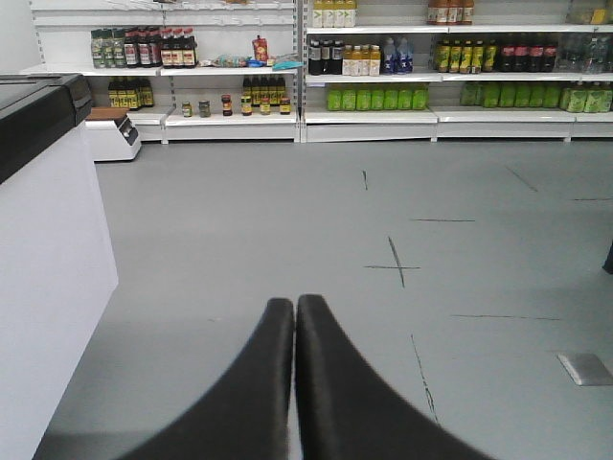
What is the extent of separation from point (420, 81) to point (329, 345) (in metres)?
3.422

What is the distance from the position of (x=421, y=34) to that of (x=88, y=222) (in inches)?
117.67

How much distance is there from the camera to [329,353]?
0.288 feet

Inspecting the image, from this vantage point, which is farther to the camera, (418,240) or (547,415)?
(418,240)

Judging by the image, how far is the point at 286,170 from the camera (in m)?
2.794

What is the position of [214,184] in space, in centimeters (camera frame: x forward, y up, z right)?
(260.5, 14.5, -44.0)

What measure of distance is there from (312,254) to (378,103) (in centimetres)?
177.8

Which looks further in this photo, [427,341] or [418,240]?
[418,240]

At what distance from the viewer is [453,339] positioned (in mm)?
1479

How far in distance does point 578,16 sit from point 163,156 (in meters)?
2.900

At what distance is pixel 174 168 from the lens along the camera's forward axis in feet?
9.277

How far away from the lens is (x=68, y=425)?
120.5 cm

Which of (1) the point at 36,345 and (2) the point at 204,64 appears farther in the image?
(2) the point at 204,64

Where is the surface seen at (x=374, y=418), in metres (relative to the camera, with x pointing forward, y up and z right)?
(0.068, -0.030, 0.012)

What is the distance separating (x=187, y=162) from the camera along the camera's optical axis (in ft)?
9.614

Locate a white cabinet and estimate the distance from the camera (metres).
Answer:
(47, 268), 0.822 metres

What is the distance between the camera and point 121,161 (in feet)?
9.652

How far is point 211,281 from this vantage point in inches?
69.59
